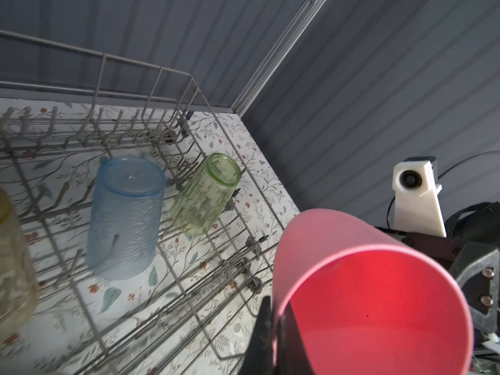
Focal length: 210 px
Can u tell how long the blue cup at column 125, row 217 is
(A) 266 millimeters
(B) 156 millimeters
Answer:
B
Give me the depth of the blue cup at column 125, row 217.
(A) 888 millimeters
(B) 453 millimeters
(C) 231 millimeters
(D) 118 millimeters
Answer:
C
